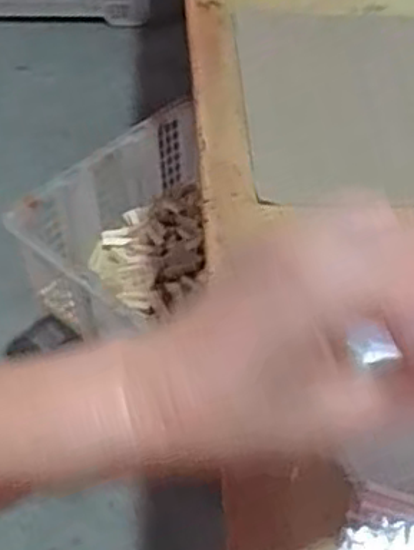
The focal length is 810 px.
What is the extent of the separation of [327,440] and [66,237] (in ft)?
2.90

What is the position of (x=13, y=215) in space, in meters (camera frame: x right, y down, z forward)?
(-0.237, -0.073, 1.024)

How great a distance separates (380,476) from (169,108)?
915 mm

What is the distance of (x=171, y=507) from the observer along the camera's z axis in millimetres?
1101

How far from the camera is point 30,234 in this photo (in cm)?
106.2

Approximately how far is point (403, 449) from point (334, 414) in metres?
0.12

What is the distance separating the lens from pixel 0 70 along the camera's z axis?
6.051 feet

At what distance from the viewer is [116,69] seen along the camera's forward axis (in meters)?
1.91

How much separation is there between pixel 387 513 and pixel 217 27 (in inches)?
15.28

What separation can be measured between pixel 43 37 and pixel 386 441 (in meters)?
1.73

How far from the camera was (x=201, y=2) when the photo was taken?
2.075ft

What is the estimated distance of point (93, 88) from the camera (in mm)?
1908

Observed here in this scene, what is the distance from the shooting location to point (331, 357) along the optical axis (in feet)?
0.87

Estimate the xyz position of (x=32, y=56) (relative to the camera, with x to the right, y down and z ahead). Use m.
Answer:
(-0.398, -0.501, 1.895)

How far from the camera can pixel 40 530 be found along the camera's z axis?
109.7 centimetres

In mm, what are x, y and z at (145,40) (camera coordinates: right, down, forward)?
(-143, -553, 1925)

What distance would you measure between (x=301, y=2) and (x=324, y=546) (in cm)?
45.8

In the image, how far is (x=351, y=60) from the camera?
0.62 metres
